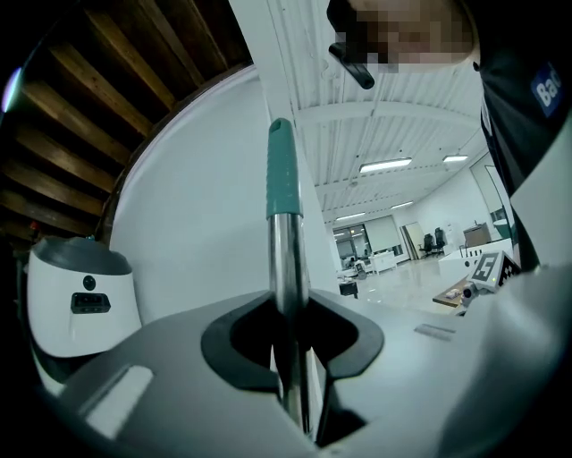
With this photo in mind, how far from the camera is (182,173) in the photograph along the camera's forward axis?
599 mm

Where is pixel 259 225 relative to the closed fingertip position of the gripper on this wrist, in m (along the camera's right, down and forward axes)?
(-0.100, -0.048, 0.319)

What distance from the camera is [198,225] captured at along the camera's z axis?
479 mm

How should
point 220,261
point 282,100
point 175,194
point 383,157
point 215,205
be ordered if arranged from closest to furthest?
point 220,261 → point 215,205 → point 175,194 → point 282,100 → point 383,157

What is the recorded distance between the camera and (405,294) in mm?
2173

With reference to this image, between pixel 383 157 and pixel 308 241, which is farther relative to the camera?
pixel 383 157

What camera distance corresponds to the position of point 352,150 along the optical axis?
2079 millimetres

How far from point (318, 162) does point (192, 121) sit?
2.042m

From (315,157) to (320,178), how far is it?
0.697 metres

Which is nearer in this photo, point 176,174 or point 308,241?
point 176,174

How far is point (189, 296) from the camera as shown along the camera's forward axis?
40.8 cm

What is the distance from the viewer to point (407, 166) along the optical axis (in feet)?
8.599

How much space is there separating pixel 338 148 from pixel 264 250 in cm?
229.1

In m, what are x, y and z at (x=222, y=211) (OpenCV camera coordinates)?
(-0.247, -0.048, 0.473)

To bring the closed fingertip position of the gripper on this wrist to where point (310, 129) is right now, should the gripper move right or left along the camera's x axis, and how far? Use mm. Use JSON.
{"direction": "right", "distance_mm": 301}

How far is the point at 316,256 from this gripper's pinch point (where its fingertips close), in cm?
111.8

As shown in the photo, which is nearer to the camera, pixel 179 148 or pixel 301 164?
pixel 179 148

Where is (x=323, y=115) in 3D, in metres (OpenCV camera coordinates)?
(0.403, -1.220, 1.242)

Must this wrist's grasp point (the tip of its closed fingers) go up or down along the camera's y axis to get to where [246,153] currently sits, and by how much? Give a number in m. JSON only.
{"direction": "up", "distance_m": 0.362}

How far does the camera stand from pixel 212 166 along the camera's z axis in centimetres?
55.5

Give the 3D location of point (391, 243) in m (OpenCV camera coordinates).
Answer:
(4.449, 0.837, 4.898)

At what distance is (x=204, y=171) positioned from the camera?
0.559 meters

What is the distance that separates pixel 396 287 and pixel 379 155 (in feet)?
10.607

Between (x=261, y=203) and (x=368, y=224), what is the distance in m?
6.011

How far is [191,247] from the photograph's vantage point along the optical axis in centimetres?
46.1

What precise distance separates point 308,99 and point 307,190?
3.561ft

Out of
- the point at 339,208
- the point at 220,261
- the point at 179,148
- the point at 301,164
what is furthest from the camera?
the point at 339,208
